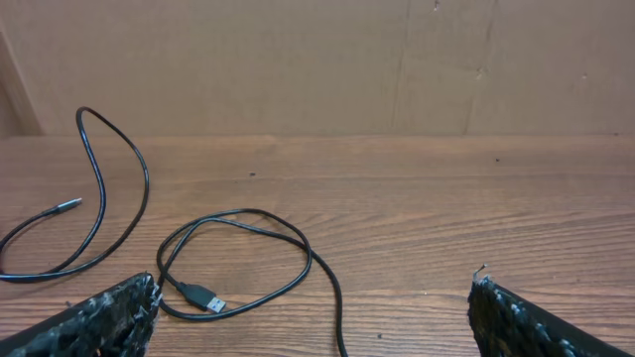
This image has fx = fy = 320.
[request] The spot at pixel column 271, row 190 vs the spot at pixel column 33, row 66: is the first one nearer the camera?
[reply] Yes.
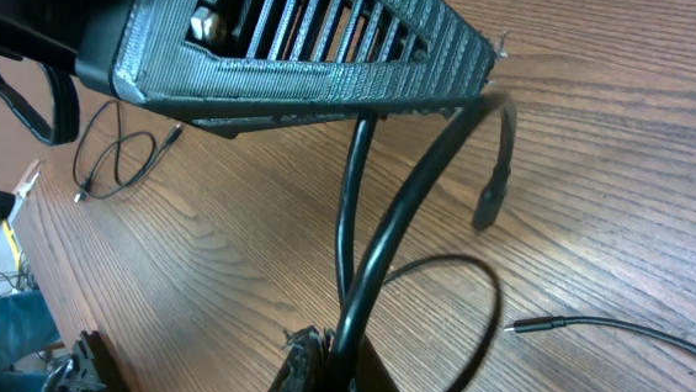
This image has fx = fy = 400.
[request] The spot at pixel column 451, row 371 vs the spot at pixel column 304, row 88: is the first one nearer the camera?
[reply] No.
